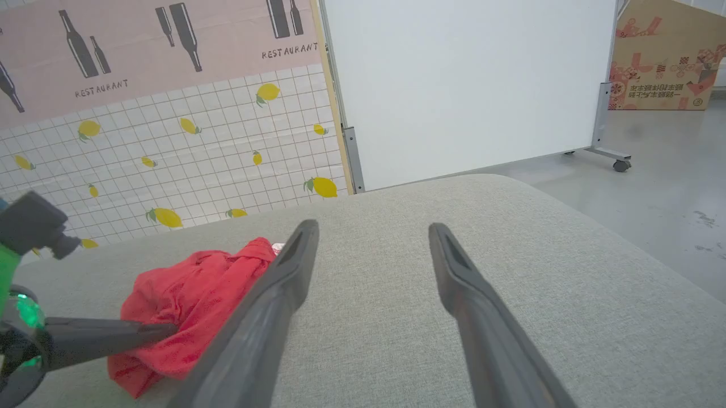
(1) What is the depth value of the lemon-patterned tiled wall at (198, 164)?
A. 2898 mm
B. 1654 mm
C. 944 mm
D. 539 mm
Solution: C
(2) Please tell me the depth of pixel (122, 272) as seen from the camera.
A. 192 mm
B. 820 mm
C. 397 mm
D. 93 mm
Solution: C
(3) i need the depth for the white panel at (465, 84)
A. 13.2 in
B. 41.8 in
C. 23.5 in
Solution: B
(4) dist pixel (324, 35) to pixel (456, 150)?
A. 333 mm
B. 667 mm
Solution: B
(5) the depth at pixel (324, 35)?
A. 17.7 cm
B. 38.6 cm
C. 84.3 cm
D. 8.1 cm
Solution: C
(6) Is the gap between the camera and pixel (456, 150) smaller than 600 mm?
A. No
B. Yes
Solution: A
